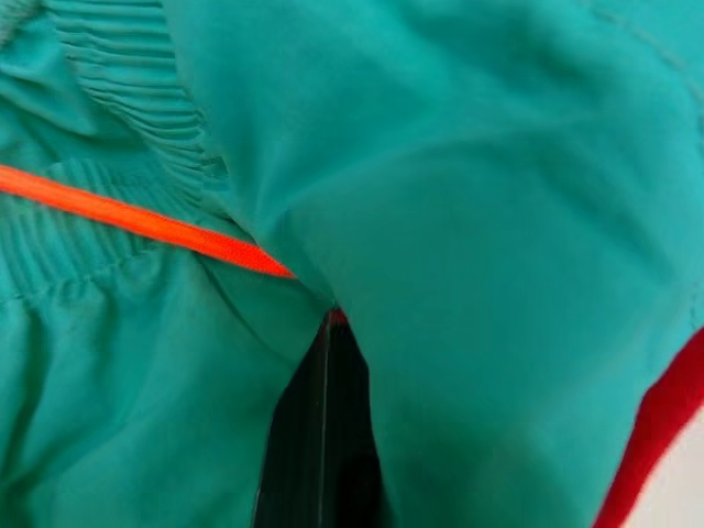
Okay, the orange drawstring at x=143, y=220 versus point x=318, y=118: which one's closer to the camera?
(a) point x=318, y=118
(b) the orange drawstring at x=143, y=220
a
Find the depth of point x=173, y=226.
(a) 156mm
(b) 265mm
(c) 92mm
c
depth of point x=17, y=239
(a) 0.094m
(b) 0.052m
a
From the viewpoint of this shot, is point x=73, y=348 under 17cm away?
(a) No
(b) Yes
b
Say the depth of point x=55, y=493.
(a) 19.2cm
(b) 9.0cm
b
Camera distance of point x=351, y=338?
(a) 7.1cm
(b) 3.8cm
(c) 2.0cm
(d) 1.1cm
a
